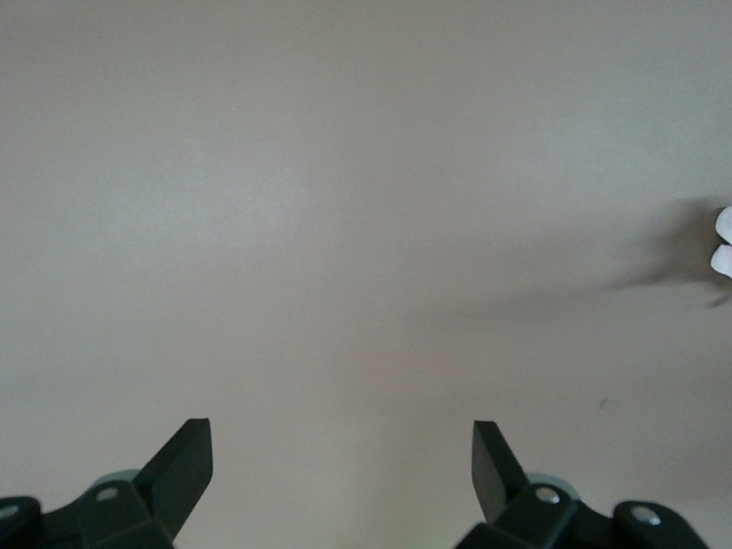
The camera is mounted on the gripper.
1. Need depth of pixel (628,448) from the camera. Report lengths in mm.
667 mm
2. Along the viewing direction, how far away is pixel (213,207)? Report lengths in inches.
24.3 in
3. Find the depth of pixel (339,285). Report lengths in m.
0.632 m
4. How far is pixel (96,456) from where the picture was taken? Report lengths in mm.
667 mm
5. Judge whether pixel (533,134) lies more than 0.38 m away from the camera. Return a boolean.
true
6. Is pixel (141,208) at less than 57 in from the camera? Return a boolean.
true
